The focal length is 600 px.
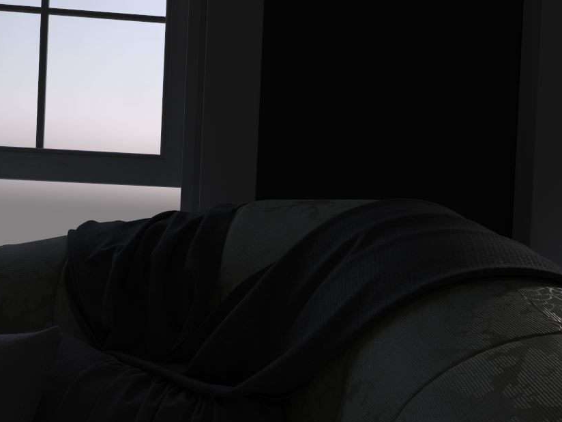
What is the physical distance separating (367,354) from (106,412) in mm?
488

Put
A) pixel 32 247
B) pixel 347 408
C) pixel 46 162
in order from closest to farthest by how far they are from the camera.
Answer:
1. pixel 347 408
2. pixel 32 247
3. pixel 46 162

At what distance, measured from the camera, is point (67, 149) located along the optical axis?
6.57 feet

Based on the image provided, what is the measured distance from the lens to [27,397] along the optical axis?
1023 mm

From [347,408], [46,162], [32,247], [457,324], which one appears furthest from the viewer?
[46,162]

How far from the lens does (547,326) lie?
0.66 metres

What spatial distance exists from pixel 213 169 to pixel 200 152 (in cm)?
9

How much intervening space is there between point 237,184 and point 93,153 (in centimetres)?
49

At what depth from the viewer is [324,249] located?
1.06 metres

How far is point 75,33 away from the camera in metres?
2.01

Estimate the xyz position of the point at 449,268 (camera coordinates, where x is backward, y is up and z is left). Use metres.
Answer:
(-0.83, -0.08, -0.23)

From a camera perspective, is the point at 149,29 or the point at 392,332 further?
the point at 149,29

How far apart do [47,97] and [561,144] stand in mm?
1720

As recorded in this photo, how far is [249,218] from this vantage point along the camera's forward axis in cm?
130

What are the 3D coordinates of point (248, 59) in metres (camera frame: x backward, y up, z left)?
(-1.95, 0.48, 0.10)

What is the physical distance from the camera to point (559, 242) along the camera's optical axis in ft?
6.69

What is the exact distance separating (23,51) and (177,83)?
0.51 metres

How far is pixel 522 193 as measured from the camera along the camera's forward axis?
82.7 inches

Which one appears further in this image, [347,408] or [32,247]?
[32,247]

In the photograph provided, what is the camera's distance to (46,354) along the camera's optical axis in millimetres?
1040

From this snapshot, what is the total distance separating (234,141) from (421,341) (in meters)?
1.31

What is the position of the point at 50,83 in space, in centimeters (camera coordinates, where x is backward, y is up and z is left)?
(-200, 42, 76)

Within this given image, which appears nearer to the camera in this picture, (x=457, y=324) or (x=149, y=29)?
(x=457, y=324)
